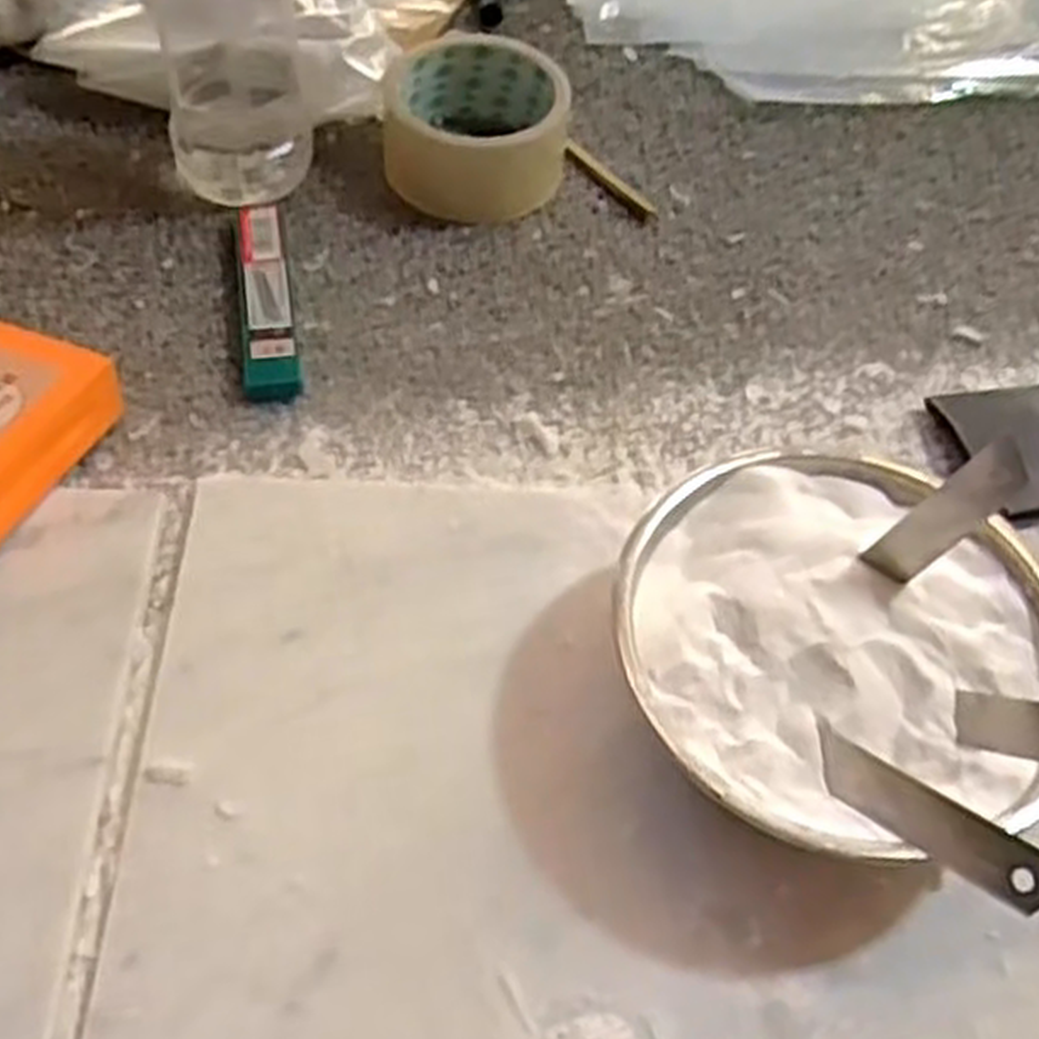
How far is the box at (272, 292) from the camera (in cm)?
53.0
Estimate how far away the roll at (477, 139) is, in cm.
58.2
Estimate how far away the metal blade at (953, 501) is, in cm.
39.8
